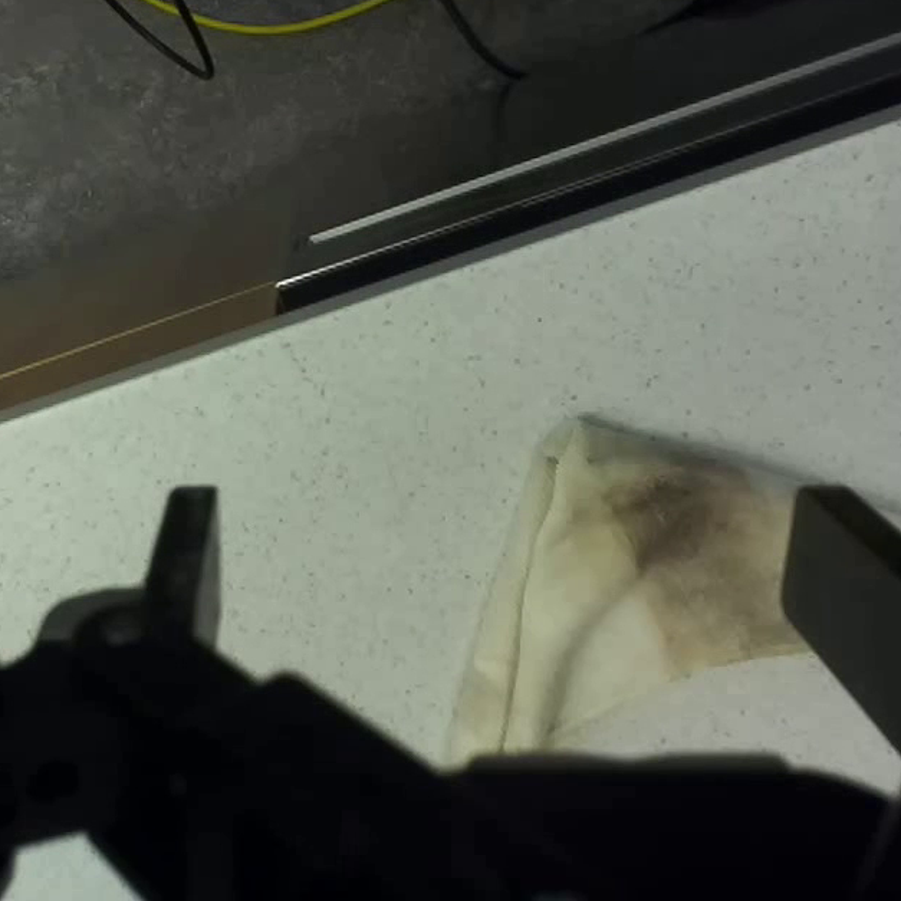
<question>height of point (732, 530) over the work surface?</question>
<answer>1.1 inches</answer>
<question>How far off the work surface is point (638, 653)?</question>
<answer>0.7 inches</answer>
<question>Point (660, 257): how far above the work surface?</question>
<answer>0.0 inches</answer>
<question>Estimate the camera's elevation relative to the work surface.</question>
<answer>17.4 inches</answer>
